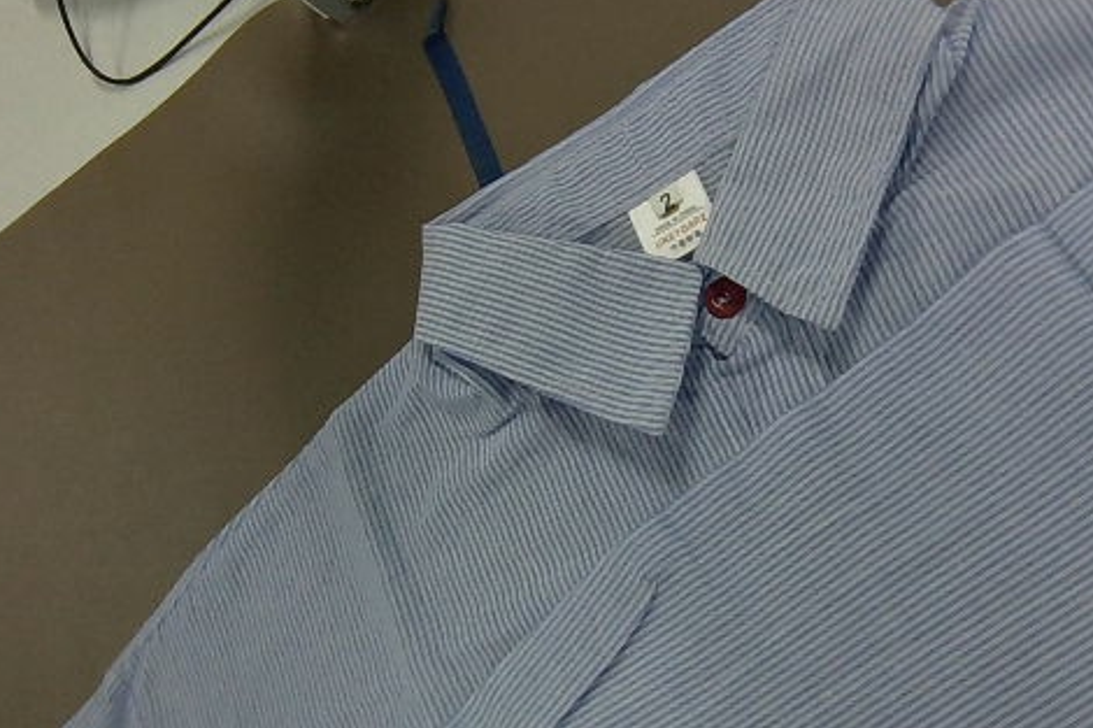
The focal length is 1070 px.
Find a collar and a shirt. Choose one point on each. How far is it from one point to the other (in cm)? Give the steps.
Collar: pixel (801, 96), depth: about 32.1 cm
Shirt: pixel (873, 136), depth: about 31.2 cm
Offset across the image: about 2.4 cm
Depth offset = 32.1 - 31.2 = 0.9 cm
Distance = sqrt(offset across the image^2 + depth offset^2) = sqrt(2.4^2 + 0.9^2) = 2.6 cm
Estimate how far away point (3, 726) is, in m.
0.435
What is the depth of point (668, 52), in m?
0.357
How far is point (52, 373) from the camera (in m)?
0.457
